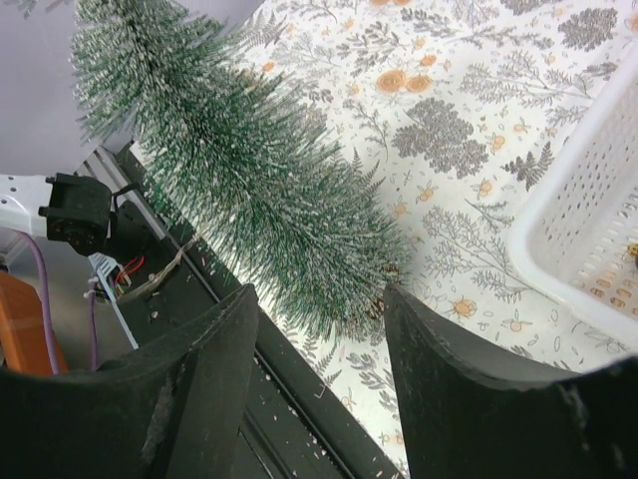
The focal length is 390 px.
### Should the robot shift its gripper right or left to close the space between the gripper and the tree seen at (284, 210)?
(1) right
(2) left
(2) left

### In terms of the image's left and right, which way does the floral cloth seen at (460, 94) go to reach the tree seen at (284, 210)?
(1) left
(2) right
(1) left

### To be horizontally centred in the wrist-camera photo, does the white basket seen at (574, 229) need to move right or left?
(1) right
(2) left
(2) left

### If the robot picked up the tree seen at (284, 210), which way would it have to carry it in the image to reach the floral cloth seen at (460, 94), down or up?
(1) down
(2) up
(2) up

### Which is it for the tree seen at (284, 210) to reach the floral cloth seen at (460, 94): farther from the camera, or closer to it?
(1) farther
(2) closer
(1) farther

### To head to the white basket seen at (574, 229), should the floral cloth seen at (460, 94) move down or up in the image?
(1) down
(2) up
(1) down

